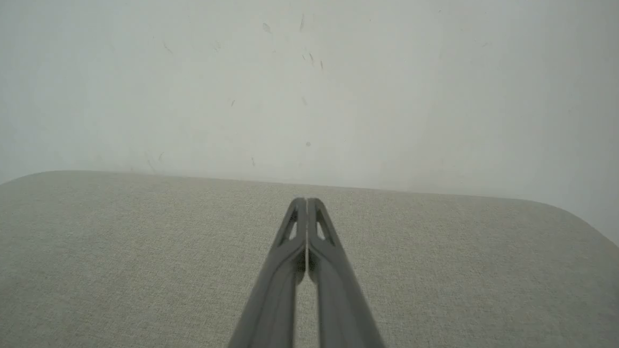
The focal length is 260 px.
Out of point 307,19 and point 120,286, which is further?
point 307,19

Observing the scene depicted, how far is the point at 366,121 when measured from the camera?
0.525 meters

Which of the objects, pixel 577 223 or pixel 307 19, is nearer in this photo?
pixel 577 223

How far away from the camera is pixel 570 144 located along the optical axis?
50.1cm

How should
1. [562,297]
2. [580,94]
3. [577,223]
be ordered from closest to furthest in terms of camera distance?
[562,297] < [577,223] < [580,94]

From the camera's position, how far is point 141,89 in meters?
0.541

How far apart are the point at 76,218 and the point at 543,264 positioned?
61.4 centimetres

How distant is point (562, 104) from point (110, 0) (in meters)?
0.860

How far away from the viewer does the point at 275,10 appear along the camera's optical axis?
18.73 inches

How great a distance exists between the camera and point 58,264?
0.890 feet

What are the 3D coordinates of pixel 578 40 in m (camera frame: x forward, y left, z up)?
(0.441, -0.464, 0.232)

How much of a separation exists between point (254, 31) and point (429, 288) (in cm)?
49.1

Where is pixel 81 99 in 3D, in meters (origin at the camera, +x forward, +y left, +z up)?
(0.558, 0.485, 0.159)

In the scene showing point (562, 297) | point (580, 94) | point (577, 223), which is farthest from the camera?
point (580, 94)

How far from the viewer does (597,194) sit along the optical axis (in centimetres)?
52.8

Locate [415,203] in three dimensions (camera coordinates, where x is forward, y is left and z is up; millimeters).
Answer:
(427, -174, -48)

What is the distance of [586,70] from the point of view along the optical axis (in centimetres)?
45.4

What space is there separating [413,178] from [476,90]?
7.77 inches

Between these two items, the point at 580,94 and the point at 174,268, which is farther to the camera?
the point at 580,94

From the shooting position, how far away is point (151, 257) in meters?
0.283

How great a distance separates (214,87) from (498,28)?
1.701 ft

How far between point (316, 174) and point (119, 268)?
1.271ft

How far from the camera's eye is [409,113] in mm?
513
